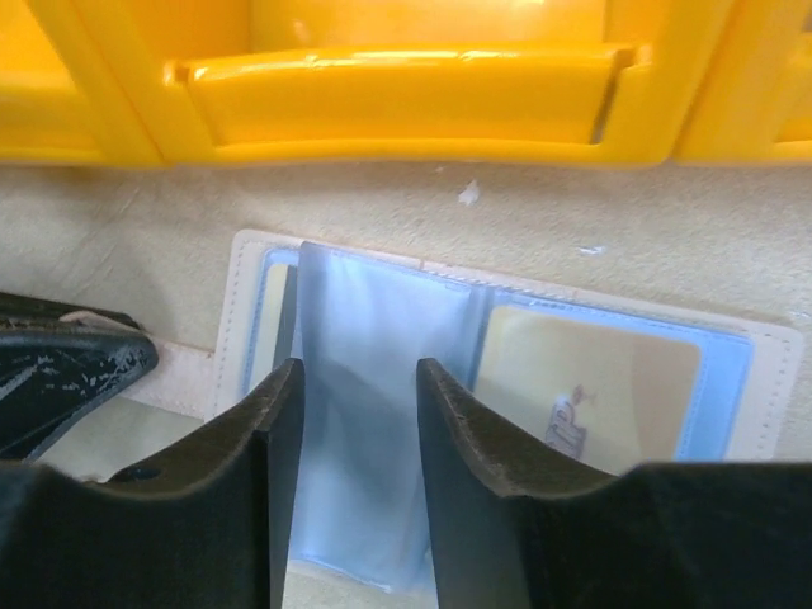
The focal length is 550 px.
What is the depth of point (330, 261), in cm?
16.7
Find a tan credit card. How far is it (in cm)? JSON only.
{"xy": [590, 383], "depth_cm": 15.5}
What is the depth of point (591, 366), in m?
0.15
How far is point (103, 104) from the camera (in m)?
0.13
